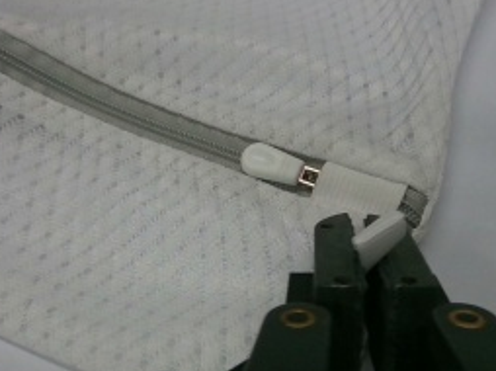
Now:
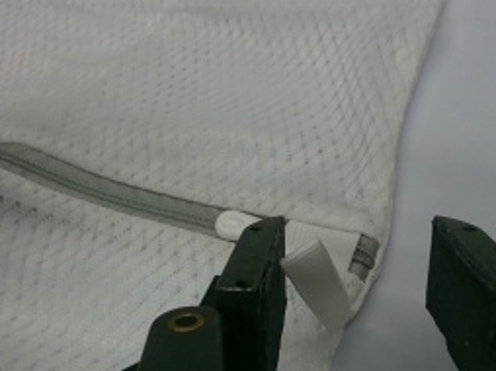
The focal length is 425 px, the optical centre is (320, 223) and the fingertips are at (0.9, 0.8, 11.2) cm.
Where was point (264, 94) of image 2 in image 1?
[300, 8]
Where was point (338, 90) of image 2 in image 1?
[389, 17]
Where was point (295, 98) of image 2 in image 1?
[338, 18]
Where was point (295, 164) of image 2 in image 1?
[336, 95]
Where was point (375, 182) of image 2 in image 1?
[428, 126]
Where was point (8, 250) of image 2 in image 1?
out of view
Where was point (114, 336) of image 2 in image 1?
[126, 274]
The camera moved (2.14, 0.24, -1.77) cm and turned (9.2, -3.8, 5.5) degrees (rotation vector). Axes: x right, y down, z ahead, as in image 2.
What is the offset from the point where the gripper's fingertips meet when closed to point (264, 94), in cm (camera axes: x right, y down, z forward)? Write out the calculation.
Same point in image 1: (300, 8)
Lens distortion: small
Without the rotation = (300, 8) rotated by (-9.2, 3.8, -5.5) degrees = (313, 90)
Shift in x = 313 - 264 = 49 px
Pixels from centre = 313 - 320 = -7 px
Depth = (focal length * move right - pixels from centre * move ahead) / shift = (425 * 2.14 - (-7) * (-1.77)) / 49 = (909.5 - 12.39) / 49 = 897.11 / 49 = 18.3 cm
Right of the camera = (x - centre x) * depth / focal length = (264 - 320) * 18.3 / 425 = -2.4 cm
Down from the camera = (y - centre y) * depth / focal length = (94 - 223) * 18.3 / 425 = -5.6 cm
From the fingertips = (right, down, depth) - fingertips = (-2.4, -5.6, 18.3) - (0.9, 0.8, 11.2) = (-3.3, -6.4, 7.1) cm
Between the fingers? no
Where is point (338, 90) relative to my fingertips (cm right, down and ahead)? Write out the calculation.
Same point in image 1: (389, 17)
Lens distortion: small
Without the rotation = (389, 17) rotated by (-9.2, 3.8, -5.5) degrees = (397, 87)
Shift in x = 397 - 338 = 59 px
Pixels from centre = 397 - 320 = 77 px
Depth = (focal length * move right - pixels from centre * move ahead) / shift = (425 * 2.14 - 77 * (-1.77)) / 59 = (909.5 - (-136.29)) / 59 = 1045.79 / 59 = 17.7 cm
Right of the camera = (x - centre x) * depth / focal length = (338 - 320) * 17.7 / 425 = 0.7 cm
Down from the camera = (y - centre y) * depth / focal length = (90 - 223) * 17.7 / 425 = -5.5 cm
From the fingertips = (right, down, depth) - fingertips = (0.7, -5.5, 17.7) - (0.9, 0.8, 11.2) = (-0.2, -6.3, 6.5) cm
Between the fingers? no
